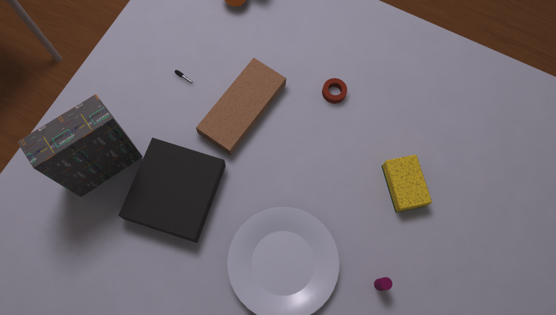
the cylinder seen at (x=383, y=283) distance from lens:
86.2 cm
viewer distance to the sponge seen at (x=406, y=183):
94.2 cm
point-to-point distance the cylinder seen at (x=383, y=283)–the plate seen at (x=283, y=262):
20.2 cm
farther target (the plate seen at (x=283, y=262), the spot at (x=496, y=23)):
the spot at (x=496, y=23)
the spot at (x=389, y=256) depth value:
92.8 cm
